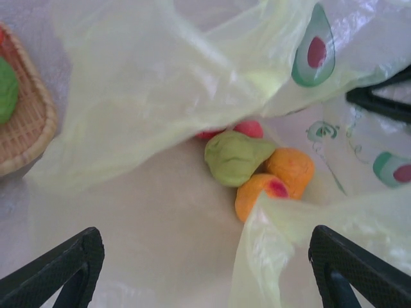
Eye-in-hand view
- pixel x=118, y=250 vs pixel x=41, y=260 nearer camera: pixel x=41, y=260
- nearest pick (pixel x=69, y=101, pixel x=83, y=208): pixel x=83, y=208
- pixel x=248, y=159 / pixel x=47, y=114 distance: 21.6 cm
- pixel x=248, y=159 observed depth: 28.5 cm
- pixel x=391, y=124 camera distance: 17.9 cm
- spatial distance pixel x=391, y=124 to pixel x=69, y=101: 31.3 cm
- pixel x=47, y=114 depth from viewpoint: 24.8 cm
